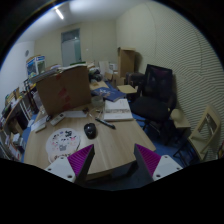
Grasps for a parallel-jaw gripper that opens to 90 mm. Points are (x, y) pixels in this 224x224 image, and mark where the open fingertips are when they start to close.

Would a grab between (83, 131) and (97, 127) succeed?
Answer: Yes

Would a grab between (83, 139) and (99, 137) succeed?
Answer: No

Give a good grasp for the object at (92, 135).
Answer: [[82, 132], [98, 129]]

